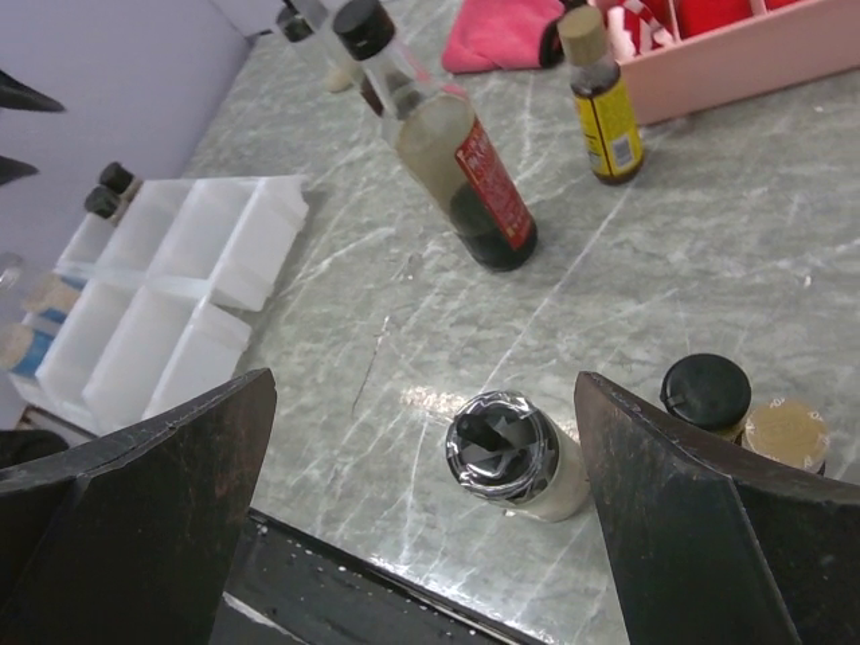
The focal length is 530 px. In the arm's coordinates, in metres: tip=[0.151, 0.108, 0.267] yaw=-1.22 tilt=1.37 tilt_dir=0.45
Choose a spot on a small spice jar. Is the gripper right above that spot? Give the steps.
Small spice jar: at (784, 430)
Going straight down, the gripper lands at: (614, 504)
Offset right in the picture ~ 0.096 m
Offset up in the picture ~ 0.003 m
Picture right, in the arm's axes = (cos(yaw), sin(yaw)) = (cos(-1.22), sin(-1.22)) = (0.344, -0.939)
Picture up, in the arm's axes = (-sin(yaw), cos(yaw)) = (0.939, 0.344)
Move = offset right * picture right + offset up * picture up = 0.096 * (0.344, -0.939) + 0.003 * (0.939, 0.344) = (0.036, -0.089) m
Goal = tip + move = (0.151, 0.108) + (0.036, -0.089) = (0.187, 0.019) m
Distance to move = sqrt(0.036**2 + (-0.089)**2) = 0.096 m
Lined up (within 0.02 m)? 0.096 >= 0.02, so no
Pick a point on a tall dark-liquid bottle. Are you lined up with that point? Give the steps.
Tall dark-liquid bottle: at (432, 126)
Going straight down, the gripper lands at: (614, 504)
Offset right in the picture ~ -0.050 m
Offset up in the picture ~ 0.215 m
Picture right, in the arm's axes = (cos(yaw), sin(yaw)) = (cos(-1.22), sin(-1.22)) = (0.344, -0.939)
Picture up, in the arm's axes = (-sin(yaw), cos(yaw)) = (0.939, 0.344)
Move = offset right * picture right + offset up * picture up = -0.050 * (0.344, -0.939) + 0.215 * (0.939, 0.344) = (0.185, 0.121) m
Goal = tip + move = (0.151, 0.108) + (0.185, 0.121) = (0.336, 0.229) m
Distance to move = sqrt(0.185**2 + 0.121**2) = 0.221 m
Lined up (within 0.02 m)? 0.221 >= 0.02, so no
